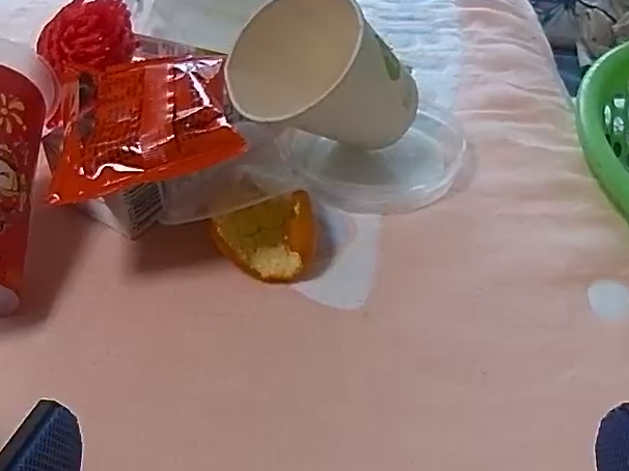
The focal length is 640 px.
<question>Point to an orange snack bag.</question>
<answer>(147,135)</answer>
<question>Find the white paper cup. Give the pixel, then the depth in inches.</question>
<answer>(324,67), 11.5 inches</answer>
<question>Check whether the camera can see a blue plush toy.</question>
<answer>no</answer>
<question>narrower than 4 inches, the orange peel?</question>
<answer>yes</answer>
